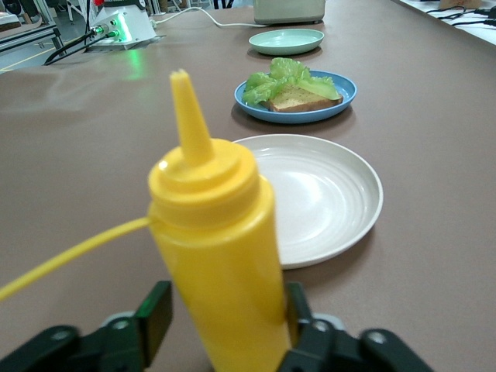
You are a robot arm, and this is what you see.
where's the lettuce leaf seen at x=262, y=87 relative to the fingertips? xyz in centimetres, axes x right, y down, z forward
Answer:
(3.1, -22.6, 33.4)
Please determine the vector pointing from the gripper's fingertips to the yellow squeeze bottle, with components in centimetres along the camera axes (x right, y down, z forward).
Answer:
(-0.1, -4.6, -6.6)
